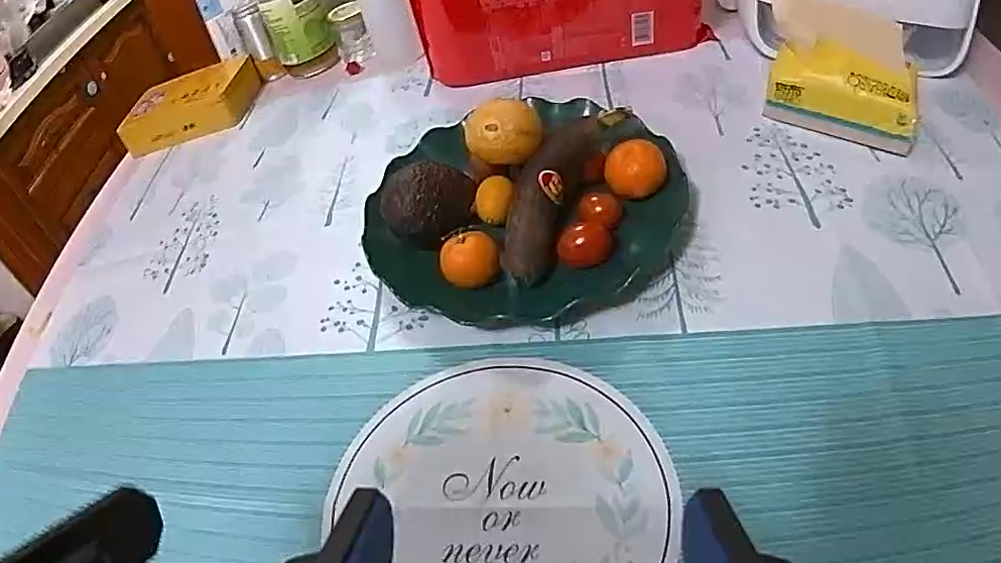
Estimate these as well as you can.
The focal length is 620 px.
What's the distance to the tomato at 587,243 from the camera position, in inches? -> around 15.8in
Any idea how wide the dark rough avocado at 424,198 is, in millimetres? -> around 67mm
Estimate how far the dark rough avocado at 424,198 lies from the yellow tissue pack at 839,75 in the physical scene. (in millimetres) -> around 352mm
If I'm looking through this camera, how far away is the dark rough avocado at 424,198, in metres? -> around 0.414m
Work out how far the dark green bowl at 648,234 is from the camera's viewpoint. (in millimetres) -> around 411mm
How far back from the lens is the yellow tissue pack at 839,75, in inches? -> around 17.2in
